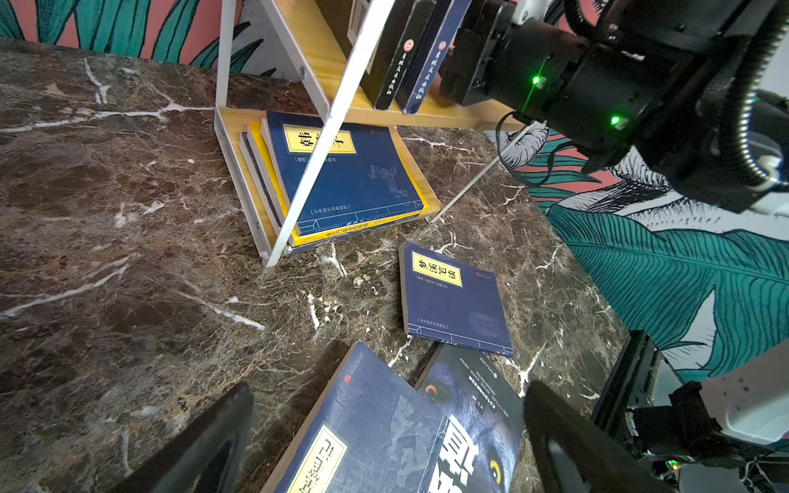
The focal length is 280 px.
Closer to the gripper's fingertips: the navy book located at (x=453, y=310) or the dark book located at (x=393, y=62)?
the dark book
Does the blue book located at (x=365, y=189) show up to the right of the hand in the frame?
no
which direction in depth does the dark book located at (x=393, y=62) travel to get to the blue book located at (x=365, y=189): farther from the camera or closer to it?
farther
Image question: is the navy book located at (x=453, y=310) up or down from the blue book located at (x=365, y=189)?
down
